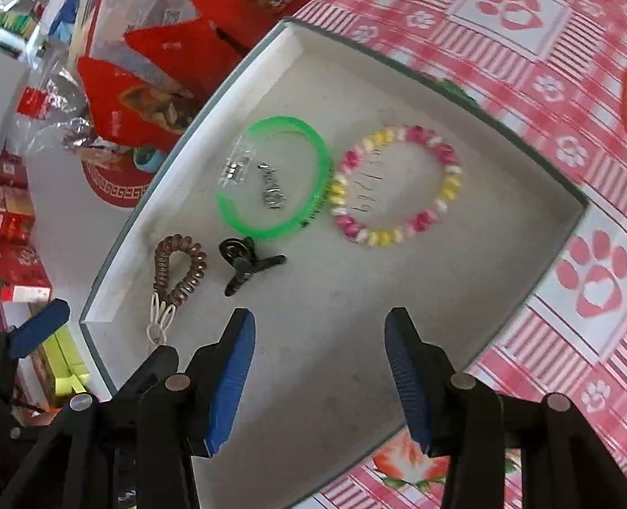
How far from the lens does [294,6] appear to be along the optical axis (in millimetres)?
464

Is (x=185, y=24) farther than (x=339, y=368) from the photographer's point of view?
Yes

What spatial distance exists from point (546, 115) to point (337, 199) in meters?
0.13

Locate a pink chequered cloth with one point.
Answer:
(602,50)

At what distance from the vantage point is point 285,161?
20.4 centimetres

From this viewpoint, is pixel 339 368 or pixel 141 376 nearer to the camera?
pixel 141 376

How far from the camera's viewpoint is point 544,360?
140mm

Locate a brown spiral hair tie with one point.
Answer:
(178, 267)

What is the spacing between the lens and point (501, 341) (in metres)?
0.15

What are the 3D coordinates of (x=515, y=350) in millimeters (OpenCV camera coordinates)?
(103, 52, 148)

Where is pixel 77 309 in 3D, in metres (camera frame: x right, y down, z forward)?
(-1.077, 0.268, 1.262)

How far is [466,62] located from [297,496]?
0.916ft

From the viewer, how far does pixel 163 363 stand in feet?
0.50

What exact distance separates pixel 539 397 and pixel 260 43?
0.882ft

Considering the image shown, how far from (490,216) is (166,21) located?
1.829 ft

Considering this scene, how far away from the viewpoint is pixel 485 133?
14.1cm

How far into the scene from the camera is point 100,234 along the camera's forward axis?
1.21 metres

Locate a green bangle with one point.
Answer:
[271,182]

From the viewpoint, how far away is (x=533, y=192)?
14.2 centimetres

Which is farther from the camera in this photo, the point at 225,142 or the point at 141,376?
the point at 225,142

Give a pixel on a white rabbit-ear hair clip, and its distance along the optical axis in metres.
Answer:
(160,316), 0.220 metres

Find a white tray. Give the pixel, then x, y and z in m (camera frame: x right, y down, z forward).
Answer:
[437, 287], at (0.062, 0.017, 0.163)
